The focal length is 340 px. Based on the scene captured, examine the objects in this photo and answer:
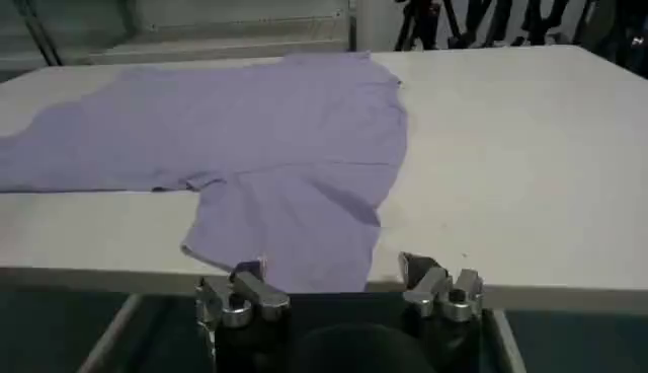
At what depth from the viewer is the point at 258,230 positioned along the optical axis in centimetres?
29.2

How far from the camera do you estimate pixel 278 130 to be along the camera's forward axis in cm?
44.3

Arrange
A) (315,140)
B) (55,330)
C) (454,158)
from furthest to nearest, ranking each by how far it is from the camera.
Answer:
(55,330) → (315,140) → (454,158)

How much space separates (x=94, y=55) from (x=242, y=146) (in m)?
1.114

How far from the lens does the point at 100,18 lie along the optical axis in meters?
1.228

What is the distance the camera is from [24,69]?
120.4 cm

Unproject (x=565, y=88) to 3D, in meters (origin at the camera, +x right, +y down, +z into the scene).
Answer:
(0.352, -0.154, 0.492)

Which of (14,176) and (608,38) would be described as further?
(608,38)

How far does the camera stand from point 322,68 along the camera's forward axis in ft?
2.079

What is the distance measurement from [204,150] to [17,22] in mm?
1749

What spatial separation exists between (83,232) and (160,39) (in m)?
1.243

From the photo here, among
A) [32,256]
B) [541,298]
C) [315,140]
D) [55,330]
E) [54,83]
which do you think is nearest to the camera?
[541,298]

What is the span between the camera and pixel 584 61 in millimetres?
583

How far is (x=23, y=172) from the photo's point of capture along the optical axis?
1.299 ft

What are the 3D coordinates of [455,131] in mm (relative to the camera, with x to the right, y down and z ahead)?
(157, -76, 412)

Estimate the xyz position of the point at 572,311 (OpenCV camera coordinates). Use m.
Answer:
(0.176, 0.085, 0.238)

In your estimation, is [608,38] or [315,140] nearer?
[315,140]

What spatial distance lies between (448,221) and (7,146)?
0.576 m

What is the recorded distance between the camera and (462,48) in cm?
114.9

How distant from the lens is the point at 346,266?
0.834ft

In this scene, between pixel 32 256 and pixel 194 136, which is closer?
pixel 32 256

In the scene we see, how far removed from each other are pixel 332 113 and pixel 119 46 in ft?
3.953

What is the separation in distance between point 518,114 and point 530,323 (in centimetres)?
79.2
